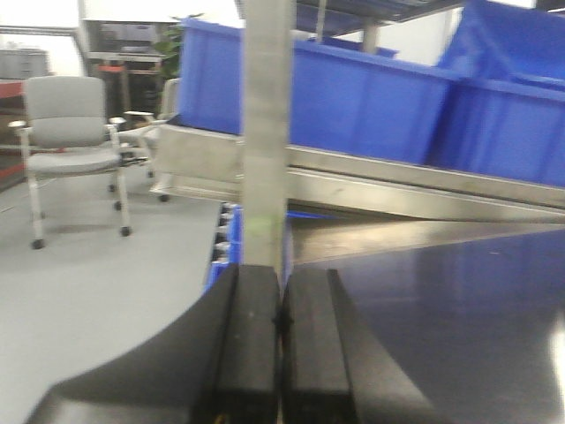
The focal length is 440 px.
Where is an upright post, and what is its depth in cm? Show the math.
Pixel: (266, 132)
Opposite edges: (243, 138), (288, 139)
Size in pixels = √((288 − 243)² + (139 − 138)²) = 45 px
Real size ≈ 6.1 cm
Depth = focal length × real size / size in pixels = 440 × 6.1 / 45 = 59.6 cm
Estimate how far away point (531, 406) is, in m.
0.298
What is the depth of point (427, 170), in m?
0.675
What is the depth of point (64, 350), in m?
1.515
